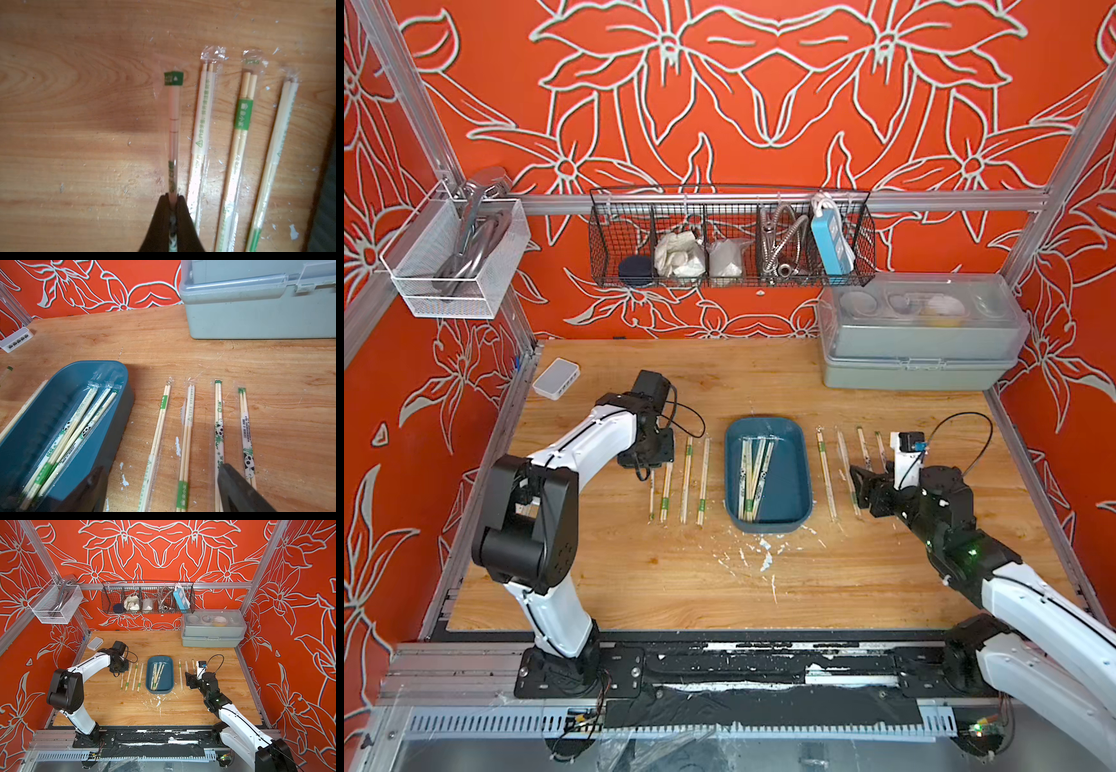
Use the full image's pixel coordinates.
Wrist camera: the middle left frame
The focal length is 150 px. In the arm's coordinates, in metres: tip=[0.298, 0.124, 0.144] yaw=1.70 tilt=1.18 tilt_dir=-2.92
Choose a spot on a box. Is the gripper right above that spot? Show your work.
Box: at (8, 441)
Where the gripper would land: (183, 498)
Offset right in the picture ≈ -0.256 m
Offset up in the picture ≈ 0.064 m
Picture right, in the arm's axes = (cos(yaw), sin(yaw)) = (cos(1.70), sin(1.70)) = (-0.129, 0.992)
Picture up, in the arm's axes = (-sin(yaw), cos(yaw)) = (-0.992, -0.129)
Move = offset right × picture right + offset up × picture up = -0.256 × (-0.129, 0.992) + 0.064 × (-0.992, -0.129) = (-0.030, -0.262) m
Goal = tip + move = (0.298, 0.124) + (-0.030, -0.262) = (0.268, -0.138) m
Distance to move = √((-0.030)² + (-0.262)²) = 0.264 m
Lined up (within 0.02 m)? 0.264 ≥ 0.02, so no
